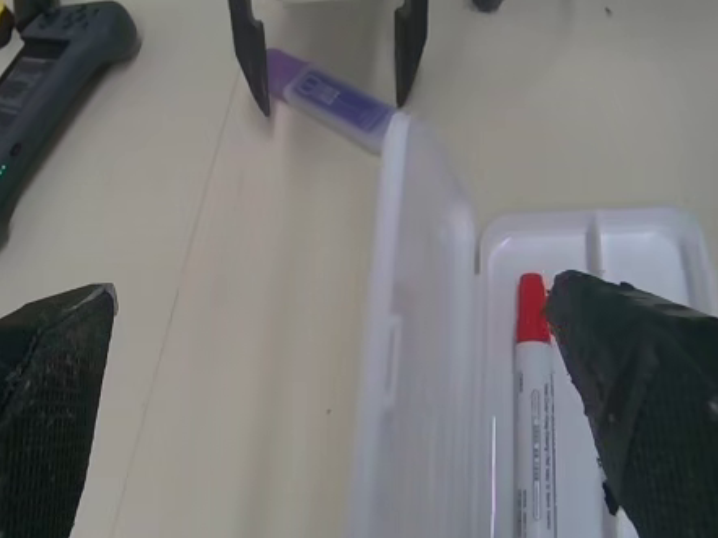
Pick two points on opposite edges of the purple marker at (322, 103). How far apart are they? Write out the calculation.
Actual size: about 2.5 cm
Edges: (315, 117), (335, 79)
Size in the image = sqrt((335 - 315)^2 + (117 - 79)^2) = 43 px
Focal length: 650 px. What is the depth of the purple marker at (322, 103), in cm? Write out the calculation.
Depth = focal length * actual size / size in the image = 650 * 2.5 / 43 = 37.8 cm
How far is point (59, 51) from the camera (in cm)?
48.0
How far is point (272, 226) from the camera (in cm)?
36.3
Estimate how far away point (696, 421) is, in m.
0.067
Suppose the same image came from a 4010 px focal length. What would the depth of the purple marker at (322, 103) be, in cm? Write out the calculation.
Depth = focal length * actual size / size in the image = 4010 * 2.5 / 43 = 233.1 cm
